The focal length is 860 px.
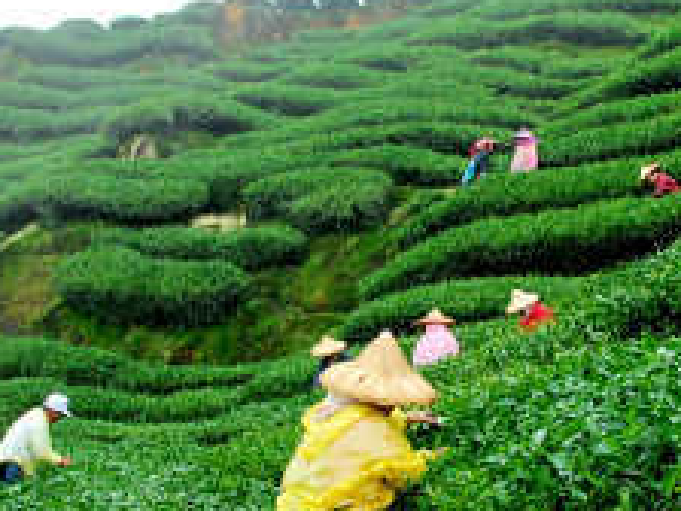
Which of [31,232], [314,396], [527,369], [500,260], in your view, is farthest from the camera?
[31,232]

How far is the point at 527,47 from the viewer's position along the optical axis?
2817cm

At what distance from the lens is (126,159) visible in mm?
24170

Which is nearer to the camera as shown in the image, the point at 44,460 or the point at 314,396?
the point at 44,460

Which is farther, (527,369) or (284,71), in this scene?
(284,71)

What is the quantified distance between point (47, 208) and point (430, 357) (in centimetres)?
1293

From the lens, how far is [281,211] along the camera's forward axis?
19.7m

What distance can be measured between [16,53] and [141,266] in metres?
29.9

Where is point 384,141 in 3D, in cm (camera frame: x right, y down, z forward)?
(115, -276, 2132)

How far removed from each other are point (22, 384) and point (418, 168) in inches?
365

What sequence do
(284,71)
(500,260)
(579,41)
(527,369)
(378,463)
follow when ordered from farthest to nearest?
1. (284,71)
2. (579,41)
3. (500,260)
4. (527,369)
5. (378,463)

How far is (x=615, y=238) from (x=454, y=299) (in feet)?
8.91

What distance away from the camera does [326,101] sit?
2699 cm

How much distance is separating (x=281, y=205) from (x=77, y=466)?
34.9 feet

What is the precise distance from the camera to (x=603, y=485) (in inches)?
136

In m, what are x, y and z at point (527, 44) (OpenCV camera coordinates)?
(6.30, -7.02, 28.67)

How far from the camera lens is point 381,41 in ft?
115

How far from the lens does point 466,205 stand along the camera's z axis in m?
16.6

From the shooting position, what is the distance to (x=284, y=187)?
64.9ft

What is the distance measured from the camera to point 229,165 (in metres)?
21.3

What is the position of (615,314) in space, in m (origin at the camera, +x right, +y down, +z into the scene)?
(2.80, 0.60, 8.43)

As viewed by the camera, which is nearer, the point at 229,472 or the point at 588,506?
the point at 588,506

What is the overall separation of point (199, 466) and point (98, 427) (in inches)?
224
